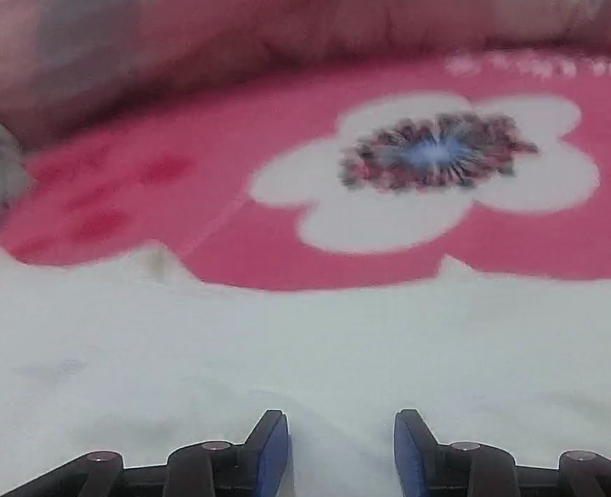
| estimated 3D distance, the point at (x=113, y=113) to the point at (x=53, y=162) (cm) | 10.1 |
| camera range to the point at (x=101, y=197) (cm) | 43.3 |
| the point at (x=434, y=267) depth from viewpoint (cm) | 25.1 |
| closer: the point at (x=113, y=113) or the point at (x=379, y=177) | point at (x=379, y=177) |
